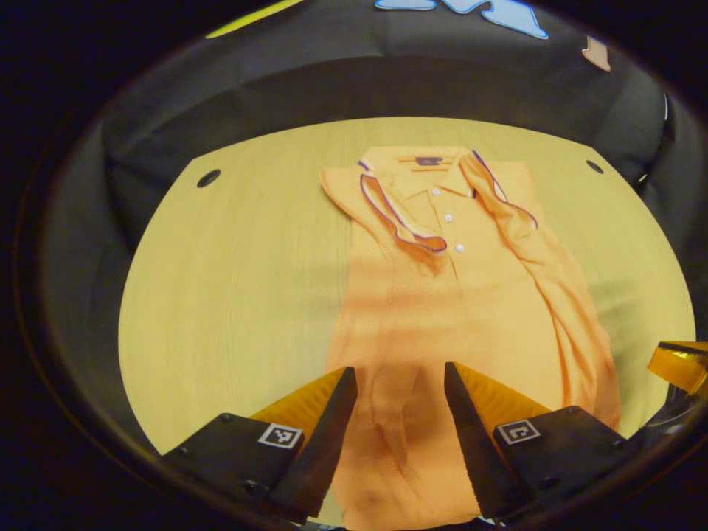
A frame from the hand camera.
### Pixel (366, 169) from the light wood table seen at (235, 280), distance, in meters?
~0.250 meters

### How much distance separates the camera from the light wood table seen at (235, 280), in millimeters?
About 267 millimeters.

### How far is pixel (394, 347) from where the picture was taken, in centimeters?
19.2 centimeters.

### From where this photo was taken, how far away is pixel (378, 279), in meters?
The depth is 0.229 meters.

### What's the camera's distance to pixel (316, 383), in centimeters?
Close to 12.1 centimeters.

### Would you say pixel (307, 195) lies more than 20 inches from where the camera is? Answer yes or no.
no

